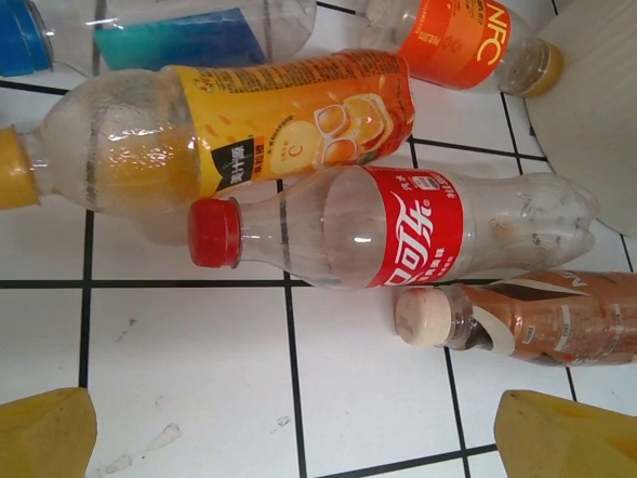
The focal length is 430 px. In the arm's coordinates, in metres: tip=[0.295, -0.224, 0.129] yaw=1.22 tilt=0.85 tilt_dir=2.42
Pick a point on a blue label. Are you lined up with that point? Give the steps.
Blue label: pixel (161, 37)
Going straight down, the gripper lands at: (194, 401)
Error right in the picture ≈ -0.035 m
Error up in the picture ≈ 0.169 m
Picture right, in the arm's axes = (cos(yaw), sin(yaw)) = (cos(1.22), sin(1.22)) = (0.344, 0.939)
Picture up, in the arm's axes = (-sin(yaw), cos(yaw)) = (-0.939, 0.344)
Move = error right × picture right + error up × picture up = -0.035 × (0.344, 0.939) + 0.169 × (-0.939, 0.344) = (-0.171, 0.025) m
New position = tip + move = (0.295, -0.224) + (-0.171, 0.025) = (0.124, -0.199) m
Distance to move = √((-0.171)² + 0.025²) = 0.173 m
Lined up (within 0.02 m)? 0.173 ≥ 0.02, so no
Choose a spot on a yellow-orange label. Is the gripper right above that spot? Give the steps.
Yellow-orange label: pixel (226, 128)
Going straight down, the gripper lands at: (194, 401)
Error right in the picture ≈ -0.006 m (as if seen from straight overhead; perspective puts the point's pixel right of the landing spot)
Error up in the picture ≈ 0.109 m
Picture right, in the arm's axes = (cos(yaw), sin(yaw)) = (cos(1.22), sin(1.22)) = (0.344, 0.939)
Picture up, in the arm's axes = (-sin(yaw), cos(yaw)) = (-0.939, 0.344)
Move = error right × picture right + error up × picture up = -0.006 × (0.344, 0.939) + 0.109 × (-0.939, 0.344) = (-0.104, 0.032) m
New position = tip + move = (0.295, -0.224) + (-0.104, 0.032) = (0.191, -0.192) m
Distance to move = √((-0.104)² + 0.032²) = 0.109 m
Lined up (within 0.02 m)? 0.109 ≥ 0.02, so no
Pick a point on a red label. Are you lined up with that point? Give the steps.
Red label: pixel (398, 225)
Going straight down, the gripper lands at: (194, 401)
Error right in the picture ≈ 0.074 m
Error up in the picture ≈ 0.076 m
Picture right, in the arm's axes = (cos(yaw), sin(yaw)) = (cos(1.22), sin(1.22)) = (0.344, 0.939)
Picture up, in the arm's axes = (-sin(yaw), cos(yaw)) = (-0.939, 0.344)
Move = error right × picture right + error up × picture up = 0.074 × (0.344, 0.939) + 0.076 × (-0.939, 0.344) = (-0.046, 0.096) m
New position = tip + move = (0.295, -0.224) + (-0.046, 0.096) = (0.249, -0.128) m
Distance to move = √((-0.046)² + 0.096²) = 0.106 m
Lined up (within 0.02 m)? 0.106 ≥ 0.02, so no
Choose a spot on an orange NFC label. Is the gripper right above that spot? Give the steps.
Orange NFC label: pixel (459, 37)
Going straight down, the gripper lands at: (194, 401)
Error right in the picture ≈ 0.134 m
Error up in the picture ≈ 0.212 m
Picture right, in the arm's axes = (cos(yaw), sin(yaw)) = (cos(1.22), sin(1.22)) = (0.344, 0.939)
Picture up, in the arm's axes = (-sin(yaw), cos(yaw)) = (-0.939, 0.344)
Move = error right × picture right + error up × picture up = 0.134 × (0.344, 0.939) + 0.212 × (-0.939, 0.344) = (-0.153, 0.199) m
New position = tip + move = (0.295, -0.224) + (-0.153, 0.199) = (0.142, -0.025) m
Distance to move = √((-0.153)² + 0.199²) = 0.251 m
Lined up (within 0.02 m)? 0.251 ≥ 0.02, so no
